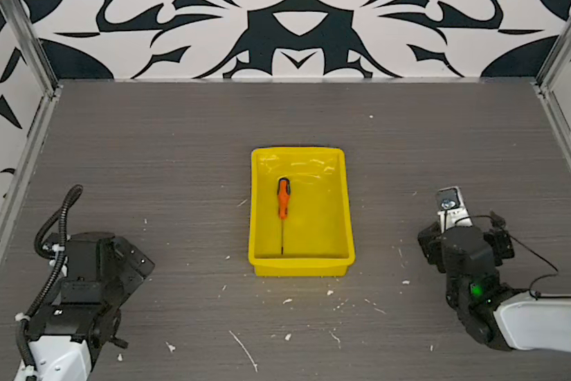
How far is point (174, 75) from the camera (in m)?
1.270
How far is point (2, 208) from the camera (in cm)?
108.2
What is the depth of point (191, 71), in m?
1.266
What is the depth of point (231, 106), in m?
1.275
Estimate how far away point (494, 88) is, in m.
1.249
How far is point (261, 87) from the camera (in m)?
1.256
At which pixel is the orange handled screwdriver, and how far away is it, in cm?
(283, 189), 101.8 cm
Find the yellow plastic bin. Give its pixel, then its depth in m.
(300, 220), 0.996 m
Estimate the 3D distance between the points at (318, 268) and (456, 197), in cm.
26.1
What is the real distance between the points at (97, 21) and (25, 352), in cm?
77.4
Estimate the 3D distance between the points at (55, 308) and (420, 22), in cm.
92.2
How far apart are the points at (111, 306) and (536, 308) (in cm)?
50.9
